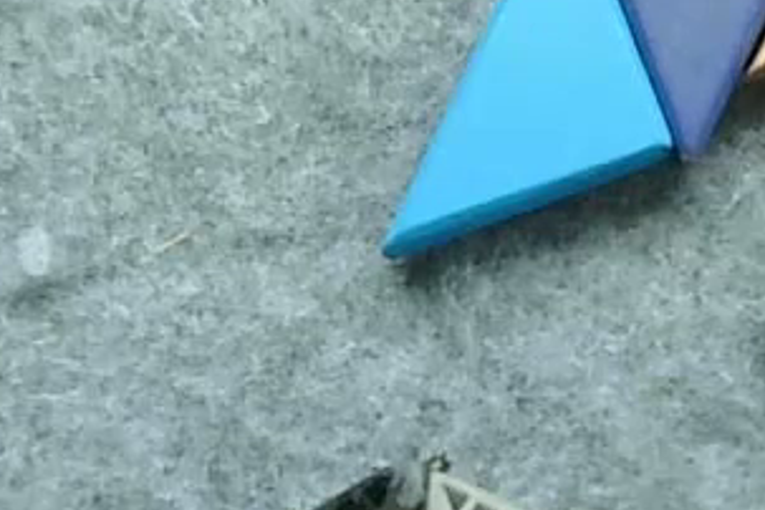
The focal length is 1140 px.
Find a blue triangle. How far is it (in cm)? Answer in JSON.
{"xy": [551, 87], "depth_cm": 12.6}
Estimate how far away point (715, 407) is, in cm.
13.1
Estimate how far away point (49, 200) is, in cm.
14.0
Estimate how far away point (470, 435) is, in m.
0.134
